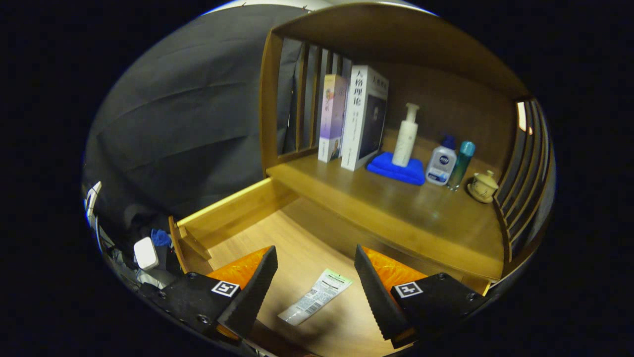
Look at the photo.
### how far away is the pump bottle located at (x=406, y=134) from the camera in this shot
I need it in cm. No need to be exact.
It's about 33cm away.

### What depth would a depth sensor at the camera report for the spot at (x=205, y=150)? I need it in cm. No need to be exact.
69cm, roughly.

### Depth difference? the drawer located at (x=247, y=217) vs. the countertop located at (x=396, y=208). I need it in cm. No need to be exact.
About 7cm.

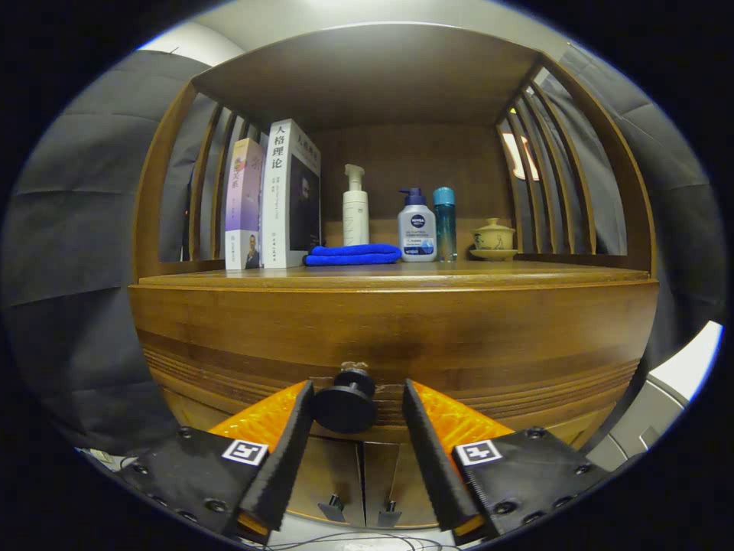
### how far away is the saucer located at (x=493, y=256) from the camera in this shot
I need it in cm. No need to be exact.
It's about 39cm away.

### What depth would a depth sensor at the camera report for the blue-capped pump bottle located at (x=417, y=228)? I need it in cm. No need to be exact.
38cm, roughly.

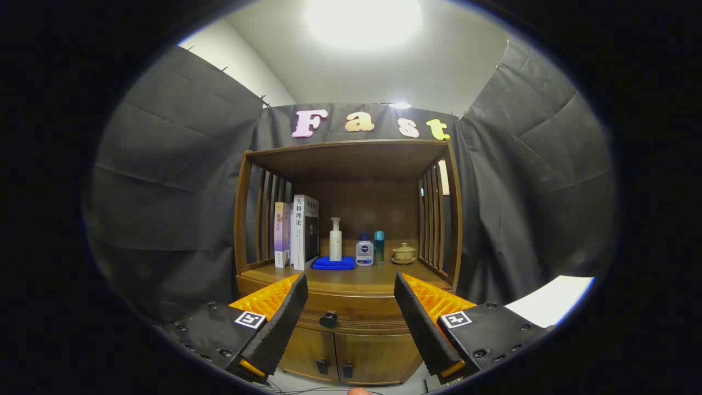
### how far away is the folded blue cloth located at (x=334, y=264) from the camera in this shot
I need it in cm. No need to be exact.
It's about 54cm away.

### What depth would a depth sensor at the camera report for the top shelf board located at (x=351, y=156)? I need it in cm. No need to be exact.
49cm, roughly.

